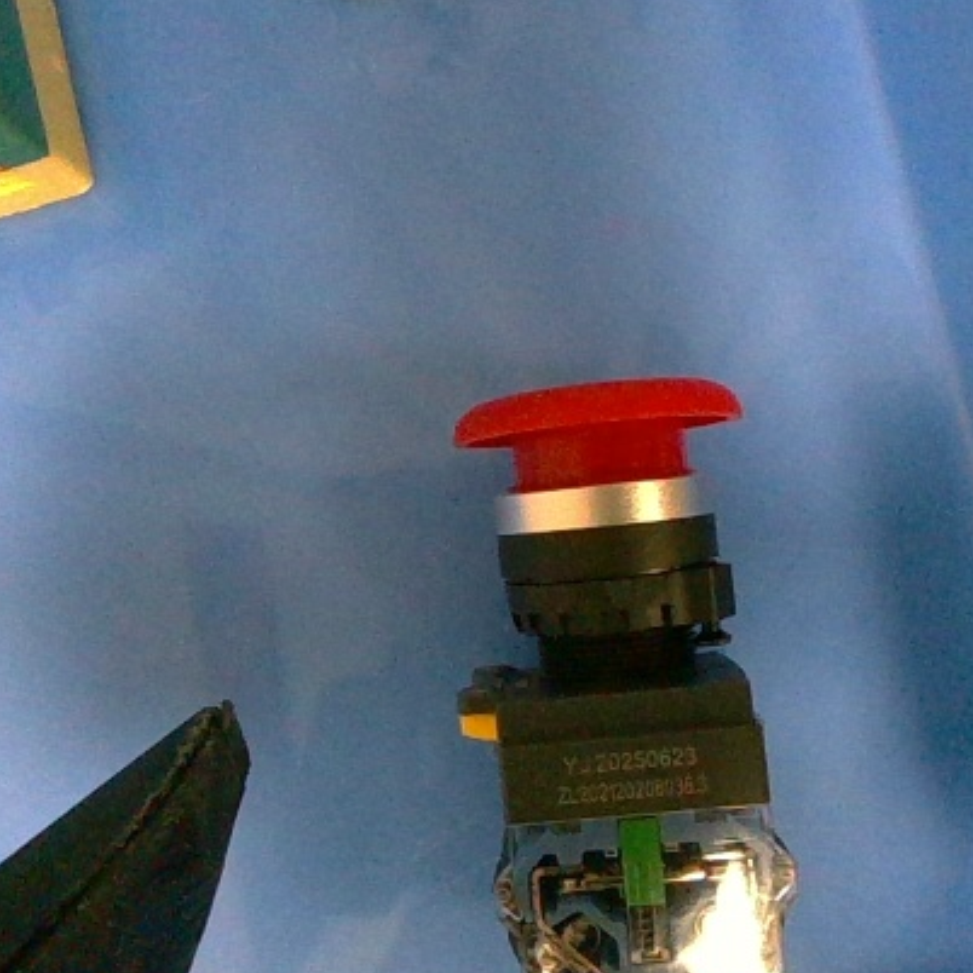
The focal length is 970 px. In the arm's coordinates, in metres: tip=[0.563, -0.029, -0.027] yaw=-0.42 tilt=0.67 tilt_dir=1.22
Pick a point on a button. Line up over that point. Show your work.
Button: pixel (618, 720)
Going straight down, the gripper lands at: (611, 709)
Gap right in the image: about 0.000 m
Gap up in the image: about -0.001 m
Image right, in the arm's axes = (cos(yaw), sin(yaw)) = (cos(-0.42), sin(-0.42)) = (0.913, -0.408)
Image up, in the arm's axes = (-sin(yaw), cos(yaw)) = (0.408, 0.913)
Move = gap right * image right + gap up * image up = 0.000 * (0.913, -0.408) + (-0.001) * (0.408, 0.913) = (0.000, -0.001) m
Target = tip + move = (0.563, -0.029) + (0.000, -0.001) = (0.563, -0.030) m
Length of the move = sqrt(0.000^2 + (-0.001)^2) = 0.001 m
Lined up before the move (within 0.02 m)? 0.001 < 0.02, so yes
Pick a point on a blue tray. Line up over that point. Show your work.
Blue tray: pixel (969, 281)
Going straight down, the gripper lands at: (611, 709)
Gap right in the image: about 0.051 m
Gap up in the image: about 0.061 m
Image right, in the arm's axes = (cos(yaw), sin(yaw)) = (cos(-0.42), sin(-0.42)) = (0.913, -0.408)
Image up, in the arm's axes = (-sin(yaw), cos(yaw)) = (0.408, 0.913)
Move = gap right * image right + gap up * image up = 0.051 * (0.913, -0.408) + 0.061 * (0.408, 0.913) = (0.071, 0.035) m
Target = tip + move = (0.563, -0.029) + (0.071, 0.035) = (0.634, 0.006) m
Length of the move = sqrt(0.071^2 + 0.035^2) = 0.079 m
Lined up before the move (within 0.02 m)? 0.079 >= 0.02, so no
